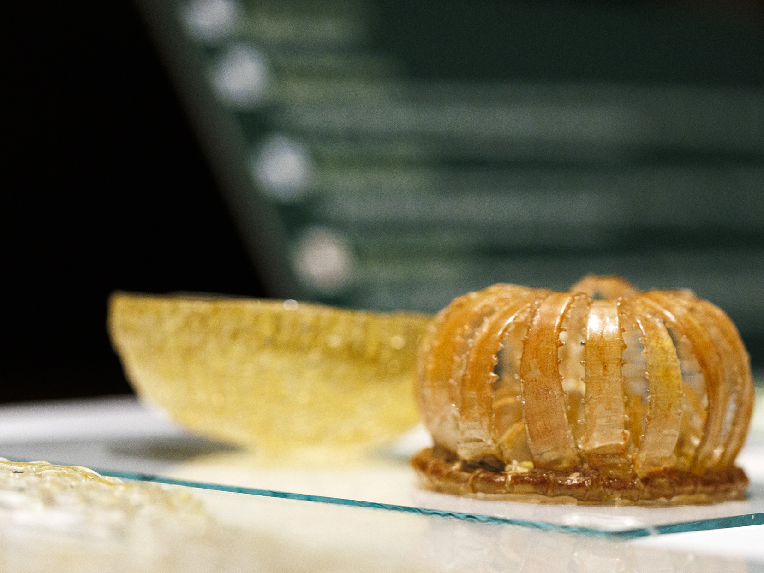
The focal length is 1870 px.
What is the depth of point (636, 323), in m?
0.37
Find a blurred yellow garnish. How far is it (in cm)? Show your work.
Location: (270, 369)
Opposite edges: (116, 346), (411, 390)
Apparent size = √((411 − 116)² + (390 − 346)²) = 298 px
True size ≈ 6.8 cm
Depth = focal length × true size ÷ apparent size = 1870 × 6.8 ÷ 298 = 42.7 cm
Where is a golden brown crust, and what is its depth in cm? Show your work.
Location: (575, 483)
Opposite edges: (416, 472), (744, 492)
Apparent size = √((744 − 416)² + (492 − 472)²) = 329 px
True size ≈ 6.5 cm
Depth = focal length × true size ÷ apparent size = 1870 × 6.5 ÷ 329 = 36.9 cm
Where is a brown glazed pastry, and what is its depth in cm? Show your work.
Location: (584, 396)
Opposite edges: (418, 391), (752, 402)
Apparent size = √((752 − 418)² + (402 − 391)²) = 334 px
True size ≈ 6.8 cm
Depth = focal length × true size ÷ apparent size = 1870 × 6.8 ÷ 334 = 38.1 cm
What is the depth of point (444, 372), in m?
0.39
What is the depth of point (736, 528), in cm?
35.4
